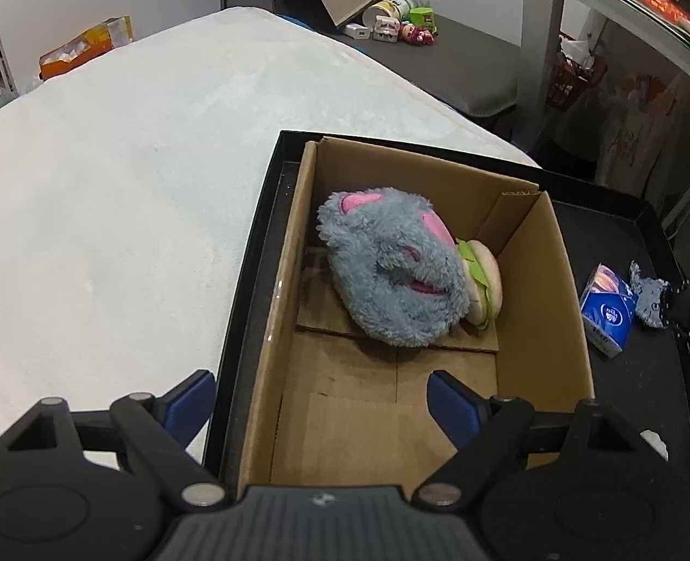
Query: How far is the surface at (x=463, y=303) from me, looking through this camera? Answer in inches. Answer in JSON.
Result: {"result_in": 9}
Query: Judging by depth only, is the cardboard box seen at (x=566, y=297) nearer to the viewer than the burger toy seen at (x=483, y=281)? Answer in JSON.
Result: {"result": true}
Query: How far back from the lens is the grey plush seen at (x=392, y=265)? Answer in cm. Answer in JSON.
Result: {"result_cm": 21}
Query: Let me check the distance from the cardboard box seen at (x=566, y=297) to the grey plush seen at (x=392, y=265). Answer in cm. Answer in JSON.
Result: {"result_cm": 10}
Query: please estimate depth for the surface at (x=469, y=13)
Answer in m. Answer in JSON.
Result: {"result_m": 0.76}
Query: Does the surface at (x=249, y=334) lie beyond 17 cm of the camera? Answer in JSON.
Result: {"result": true}
